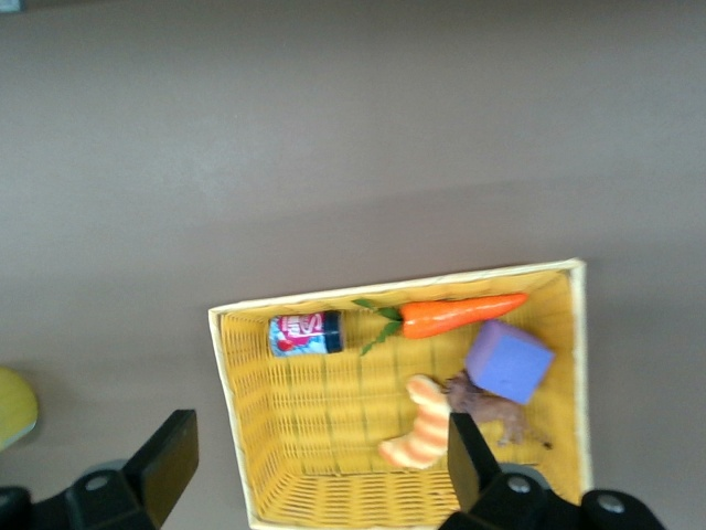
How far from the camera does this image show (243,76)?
48.2cm

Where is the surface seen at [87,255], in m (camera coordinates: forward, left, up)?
(0.537, 0.340, 0.014)

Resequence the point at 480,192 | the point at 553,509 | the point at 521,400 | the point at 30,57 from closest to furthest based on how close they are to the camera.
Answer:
the point at 553,509, the point at 521,400, the point at 480,192, the point at 30,57

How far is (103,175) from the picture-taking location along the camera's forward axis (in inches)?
20.40

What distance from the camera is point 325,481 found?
538mm

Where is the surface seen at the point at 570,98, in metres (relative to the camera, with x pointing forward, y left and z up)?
(0.449, -0.228, 0.178)

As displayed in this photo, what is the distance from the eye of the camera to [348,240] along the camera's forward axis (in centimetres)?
49.7

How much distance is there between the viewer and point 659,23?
43.0 cm

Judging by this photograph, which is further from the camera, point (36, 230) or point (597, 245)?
point (36, 230)

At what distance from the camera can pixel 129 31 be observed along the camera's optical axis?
0.488m

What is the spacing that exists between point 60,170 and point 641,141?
674 millimetres

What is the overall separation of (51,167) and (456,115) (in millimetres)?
493

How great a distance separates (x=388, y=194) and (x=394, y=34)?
0.171 metres

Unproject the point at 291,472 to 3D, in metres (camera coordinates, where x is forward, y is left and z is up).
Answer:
(0.549, 0.082, -0.265)

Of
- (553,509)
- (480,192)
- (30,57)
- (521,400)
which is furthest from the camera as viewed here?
(30,57)

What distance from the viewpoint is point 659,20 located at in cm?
43.0

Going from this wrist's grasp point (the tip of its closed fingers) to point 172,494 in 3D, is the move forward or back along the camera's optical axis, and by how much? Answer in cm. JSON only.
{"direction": "back", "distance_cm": 3.6}

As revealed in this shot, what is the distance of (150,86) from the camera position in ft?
1.624

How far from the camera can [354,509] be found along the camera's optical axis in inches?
19.53

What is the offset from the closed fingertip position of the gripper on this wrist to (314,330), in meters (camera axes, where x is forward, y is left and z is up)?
(0.304, 0.034, -0.010)

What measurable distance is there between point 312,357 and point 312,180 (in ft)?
0.698

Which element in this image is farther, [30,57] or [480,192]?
[30,57]

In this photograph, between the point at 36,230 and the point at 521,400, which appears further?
the point at 36,230

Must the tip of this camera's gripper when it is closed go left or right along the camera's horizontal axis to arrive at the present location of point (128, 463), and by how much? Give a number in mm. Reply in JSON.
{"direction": "left", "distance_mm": 51}

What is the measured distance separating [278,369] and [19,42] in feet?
1.636

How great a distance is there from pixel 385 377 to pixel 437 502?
0.152 m

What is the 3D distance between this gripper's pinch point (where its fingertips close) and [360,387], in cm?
37.3
